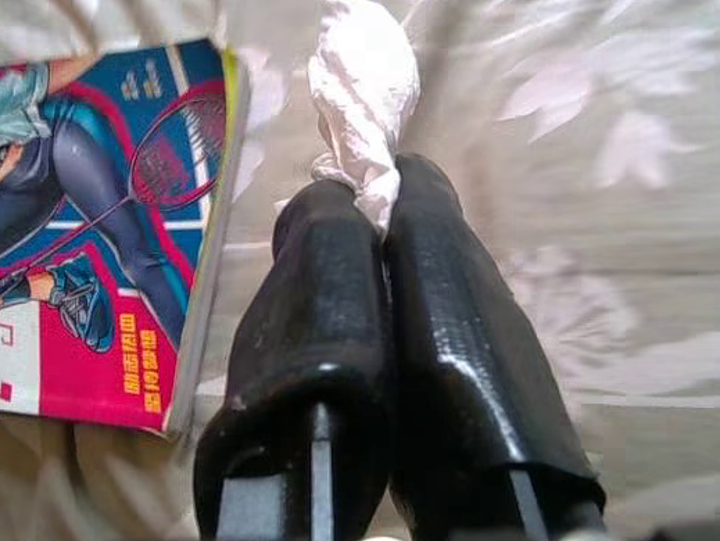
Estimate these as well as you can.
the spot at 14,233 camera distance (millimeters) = 210
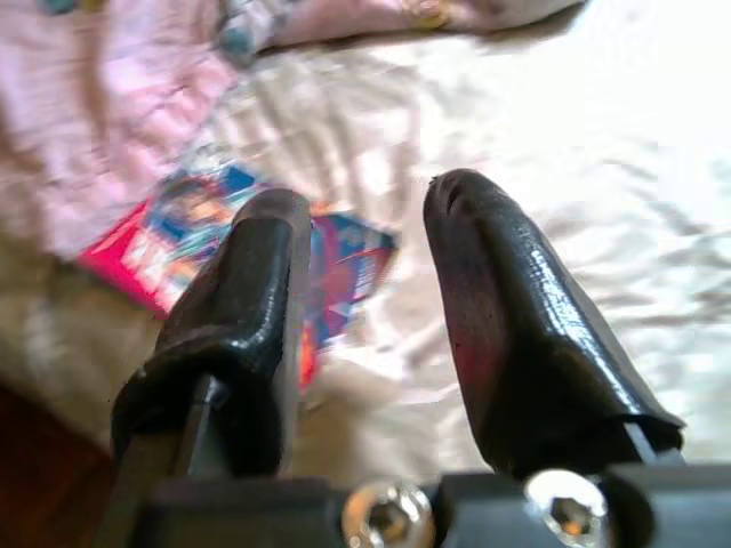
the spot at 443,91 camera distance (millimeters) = 484
